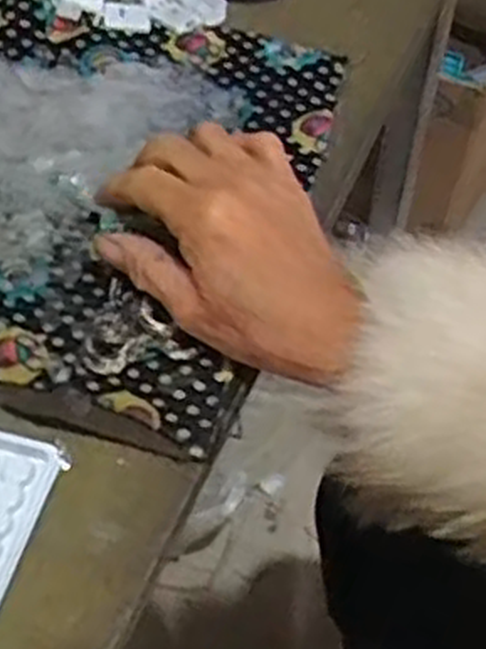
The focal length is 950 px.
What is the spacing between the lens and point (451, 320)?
0.381m

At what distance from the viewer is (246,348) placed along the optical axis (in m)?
0.406

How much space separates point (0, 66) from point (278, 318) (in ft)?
0.811

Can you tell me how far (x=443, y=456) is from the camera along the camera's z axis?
38.0 centimetres

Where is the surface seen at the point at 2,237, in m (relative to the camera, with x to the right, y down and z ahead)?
(-0.118, -0.043, 0.467)

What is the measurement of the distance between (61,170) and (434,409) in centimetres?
23.1

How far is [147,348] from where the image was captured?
429 mm

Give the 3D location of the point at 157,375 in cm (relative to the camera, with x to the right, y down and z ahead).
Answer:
(-3.8, 2.3, 42.4)

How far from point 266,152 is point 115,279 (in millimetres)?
95

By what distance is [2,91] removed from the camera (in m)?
0.521

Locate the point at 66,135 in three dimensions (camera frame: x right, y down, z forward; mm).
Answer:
(-92, -99, 496)

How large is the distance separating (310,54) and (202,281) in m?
0.207

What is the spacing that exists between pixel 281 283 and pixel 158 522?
111 mm

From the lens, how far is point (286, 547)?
1.118 metres

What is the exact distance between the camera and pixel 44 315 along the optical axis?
0.442 metres

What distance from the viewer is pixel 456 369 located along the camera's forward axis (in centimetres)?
37.7

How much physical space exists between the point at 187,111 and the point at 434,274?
0.187 m

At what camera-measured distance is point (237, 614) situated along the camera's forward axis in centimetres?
107.9
